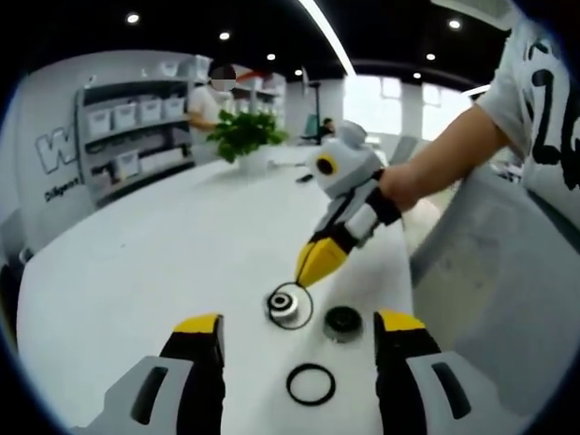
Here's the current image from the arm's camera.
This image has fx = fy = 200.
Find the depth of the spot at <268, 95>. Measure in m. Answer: 3.698 m from the camera.
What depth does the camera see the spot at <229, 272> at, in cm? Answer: Roughly 29.1 cm from the viewpoint.
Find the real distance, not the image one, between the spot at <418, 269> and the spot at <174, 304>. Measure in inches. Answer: I get 15.2 in.
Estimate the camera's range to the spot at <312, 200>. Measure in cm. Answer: Looks like 54.5 cm.
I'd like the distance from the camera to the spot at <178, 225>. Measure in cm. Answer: About 44.8 cm from the camera.
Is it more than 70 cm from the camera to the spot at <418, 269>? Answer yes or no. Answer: No
